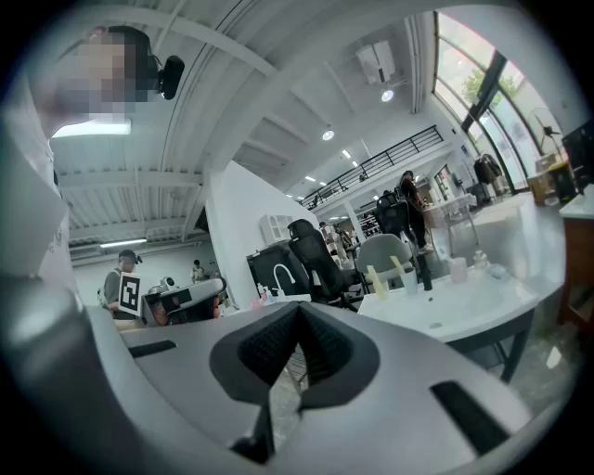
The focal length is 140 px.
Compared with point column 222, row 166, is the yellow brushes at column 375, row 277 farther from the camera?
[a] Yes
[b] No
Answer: b
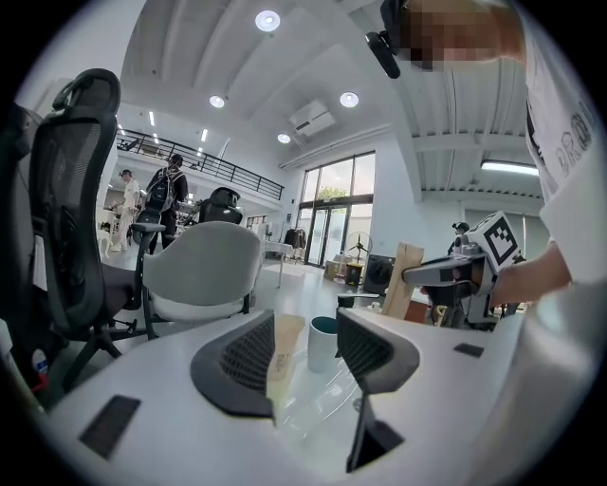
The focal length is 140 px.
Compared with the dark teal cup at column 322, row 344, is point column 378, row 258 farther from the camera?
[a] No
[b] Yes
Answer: b
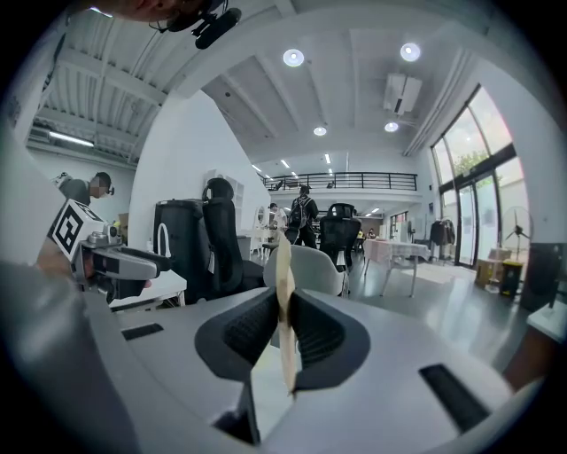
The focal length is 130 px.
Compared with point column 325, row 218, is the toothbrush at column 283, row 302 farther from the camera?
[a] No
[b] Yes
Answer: a
